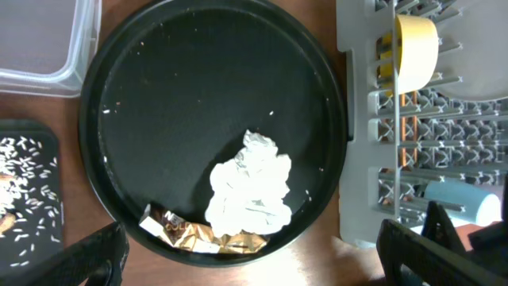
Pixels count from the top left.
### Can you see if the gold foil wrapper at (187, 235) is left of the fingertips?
yes

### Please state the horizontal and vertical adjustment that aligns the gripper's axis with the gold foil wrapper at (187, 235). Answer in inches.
3.2 left and 6.5 down

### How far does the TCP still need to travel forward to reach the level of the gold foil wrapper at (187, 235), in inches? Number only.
6.3

